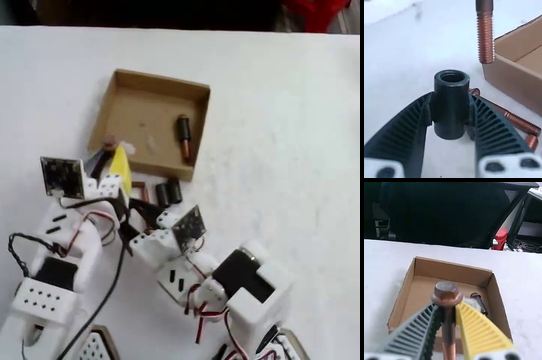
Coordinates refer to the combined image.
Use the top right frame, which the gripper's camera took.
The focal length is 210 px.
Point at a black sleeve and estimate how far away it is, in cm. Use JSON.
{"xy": [451, 98], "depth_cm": 10.9}
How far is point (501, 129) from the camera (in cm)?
9.4
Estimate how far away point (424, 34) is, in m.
0.36
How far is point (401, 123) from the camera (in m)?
0.10
